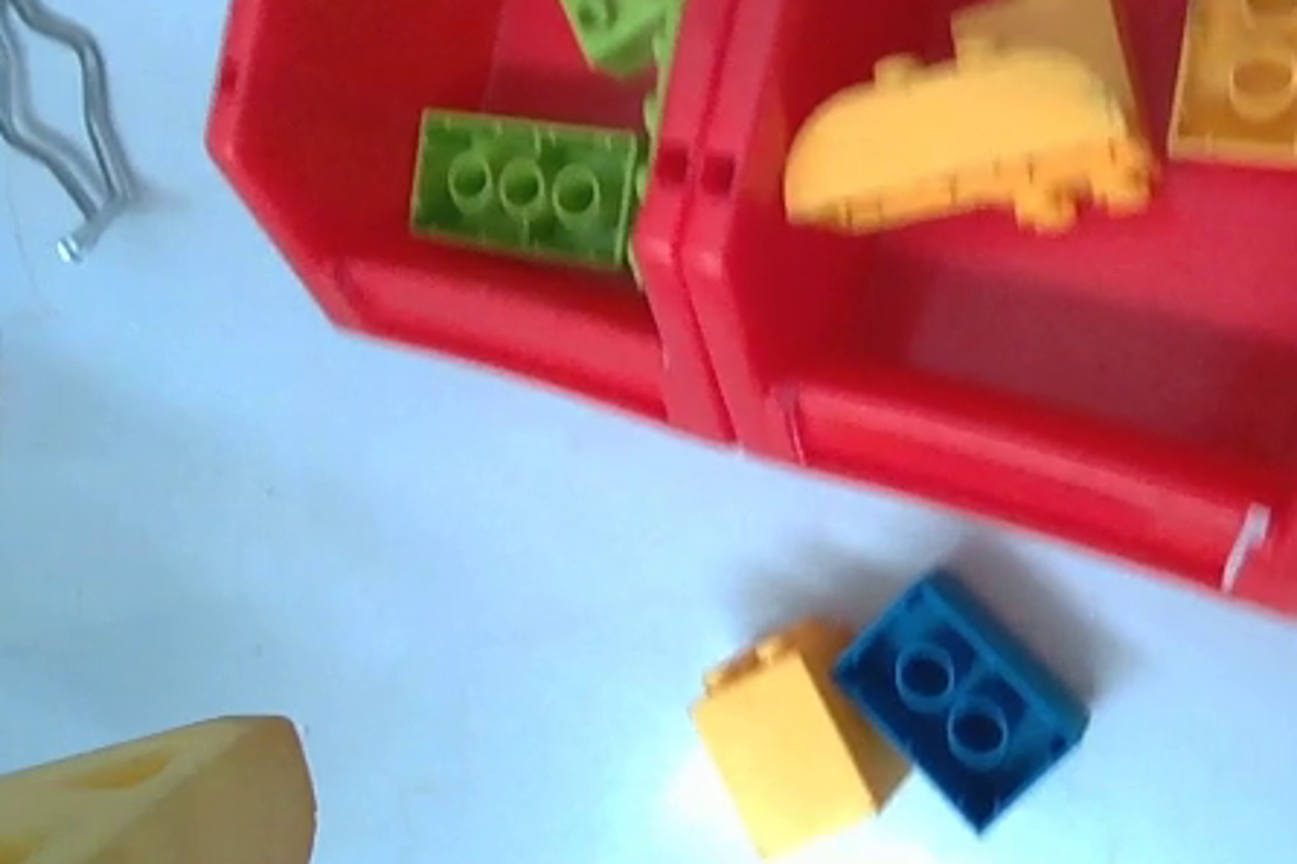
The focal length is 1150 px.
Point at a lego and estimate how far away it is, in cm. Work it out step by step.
Position in the image: (961, 696)
Opposite edges: (881, 620), (1038, 776)
Size in the image = √((1038 - 881)² + (776 - 620)²) = 221 px
Real size ≈ 4.7 cm
Depth = focal length × real size / size in the image = 1150 × 4.7 / 221 = 24.5 cm
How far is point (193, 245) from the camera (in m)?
0.356
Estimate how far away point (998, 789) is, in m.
0.248
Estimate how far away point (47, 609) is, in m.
0.380
